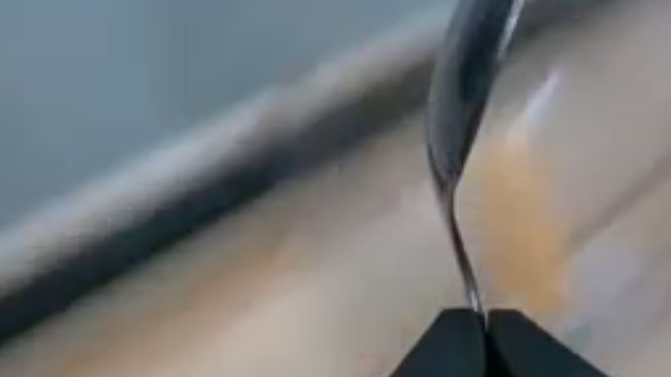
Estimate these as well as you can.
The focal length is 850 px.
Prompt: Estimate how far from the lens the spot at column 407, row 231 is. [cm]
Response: Maybe 33.8 cm.

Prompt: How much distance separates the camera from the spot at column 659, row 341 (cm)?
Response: 31.5 cm from the camera.

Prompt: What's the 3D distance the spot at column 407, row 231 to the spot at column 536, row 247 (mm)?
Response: About 52 mm.

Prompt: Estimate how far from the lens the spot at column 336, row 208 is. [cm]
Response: Its depth is about 34.4 cm.

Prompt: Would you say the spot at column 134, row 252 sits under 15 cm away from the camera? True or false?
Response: false

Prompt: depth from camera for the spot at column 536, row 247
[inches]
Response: It's about 13.3 in away.

